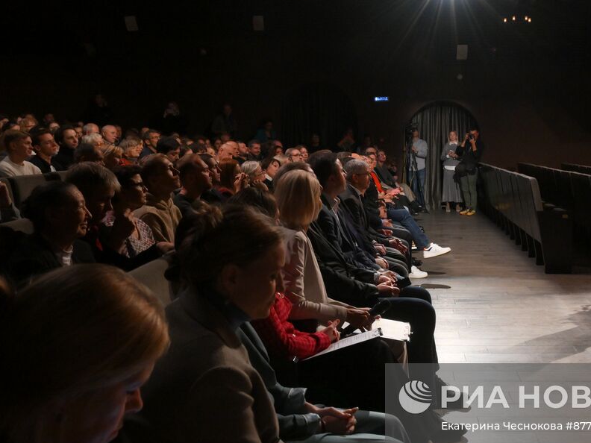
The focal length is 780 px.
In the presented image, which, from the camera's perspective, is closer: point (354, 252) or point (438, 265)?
point (354, 252)

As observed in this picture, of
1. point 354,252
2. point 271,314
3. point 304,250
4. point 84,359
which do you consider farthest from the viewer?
point 354,252

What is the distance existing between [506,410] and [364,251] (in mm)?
1280

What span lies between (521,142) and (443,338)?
10.3 meters

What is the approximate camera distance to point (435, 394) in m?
3.32

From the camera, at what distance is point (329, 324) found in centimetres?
294

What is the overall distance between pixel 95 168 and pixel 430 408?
1506 millimetres

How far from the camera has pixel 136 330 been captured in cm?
102

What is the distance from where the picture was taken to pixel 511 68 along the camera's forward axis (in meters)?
13.9

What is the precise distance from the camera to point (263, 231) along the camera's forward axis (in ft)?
5.53

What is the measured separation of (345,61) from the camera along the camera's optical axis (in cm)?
1408

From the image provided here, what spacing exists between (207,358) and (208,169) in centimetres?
259

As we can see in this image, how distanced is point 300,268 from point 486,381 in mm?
1390

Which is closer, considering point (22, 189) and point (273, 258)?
point (273, 258)

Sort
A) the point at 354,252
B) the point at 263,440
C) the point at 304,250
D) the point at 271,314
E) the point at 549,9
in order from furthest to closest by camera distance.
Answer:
the point at 549,9 > the point at 354,252 > the point at 304,250 > the point at 271,314 > the point at 263,440

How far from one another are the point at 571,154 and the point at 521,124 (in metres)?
1.08

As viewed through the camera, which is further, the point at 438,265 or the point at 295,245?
the point at 438,265

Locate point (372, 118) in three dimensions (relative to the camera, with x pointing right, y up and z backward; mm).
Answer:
(1414, 1881, -14236)

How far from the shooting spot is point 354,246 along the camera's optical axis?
4289 millimetres

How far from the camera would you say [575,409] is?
11.0ft

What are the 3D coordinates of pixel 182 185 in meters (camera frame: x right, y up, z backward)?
(-0.54, 0.18, -3.88)

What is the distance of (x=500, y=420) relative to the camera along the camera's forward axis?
3.25 metres

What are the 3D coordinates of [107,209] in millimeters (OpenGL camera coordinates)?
(-719, 50, -3132)
